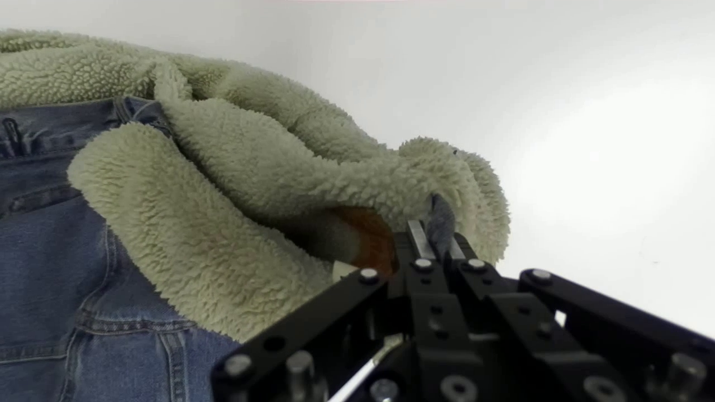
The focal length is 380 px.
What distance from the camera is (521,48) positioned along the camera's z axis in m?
0.454

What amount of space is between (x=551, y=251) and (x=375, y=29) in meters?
0.379

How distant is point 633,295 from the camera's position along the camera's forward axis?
57.9 cm

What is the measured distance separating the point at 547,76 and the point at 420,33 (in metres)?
0.167

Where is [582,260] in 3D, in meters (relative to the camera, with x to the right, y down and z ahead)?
(0.330, 0.086, 0.546)

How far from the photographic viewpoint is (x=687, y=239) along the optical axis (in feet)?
1.851

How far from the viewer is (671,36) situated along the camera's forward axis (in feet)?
1.550

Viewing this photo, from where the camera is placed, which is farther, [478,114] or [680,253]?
[680,253]

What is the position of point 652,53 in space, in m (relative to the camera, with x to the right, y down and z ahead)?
(0.374, -0.182, 0.475)

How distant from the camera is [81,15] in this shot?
385mm

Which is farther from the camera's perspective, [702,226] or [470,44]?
[702,226]

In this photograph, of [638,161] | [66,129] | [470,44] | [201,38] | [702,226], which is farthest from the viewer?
[702,226]

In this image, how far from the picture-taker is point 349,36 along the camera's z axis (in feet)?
1.404

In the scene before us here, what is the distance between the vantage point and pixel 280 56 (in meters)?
0.423

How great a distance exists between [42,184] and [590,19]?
0.613 meters

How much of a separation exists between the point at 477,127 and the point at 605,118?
0.171m

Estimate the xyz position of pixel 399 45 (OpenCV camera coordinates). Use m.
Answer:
(0.055, -0.178, 0.438)

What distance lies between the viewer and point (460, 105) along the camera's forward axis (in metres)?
0.463

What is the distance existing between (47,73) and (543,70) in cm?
51.4

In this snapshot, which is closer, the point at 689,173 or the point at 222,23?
the point at 222,23

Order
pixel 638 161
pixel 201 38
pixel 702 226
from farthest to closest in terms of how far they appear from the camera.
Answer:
pixel 702 226, pixel 638 161, pixel 201 38

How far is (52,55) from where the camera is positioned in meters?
0.332

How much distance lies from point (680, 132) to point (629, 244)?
0.164m
